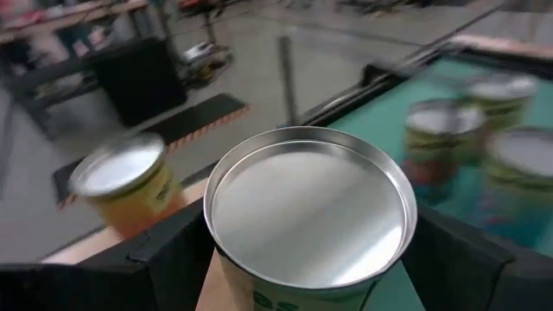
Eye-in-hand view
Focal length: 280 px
the 3d offset from hand to the silver-topped can at column 502, row 93 in hand frame
Round it. -> Right: 23 cm, then up: 2 cm, then forward: 20 cm
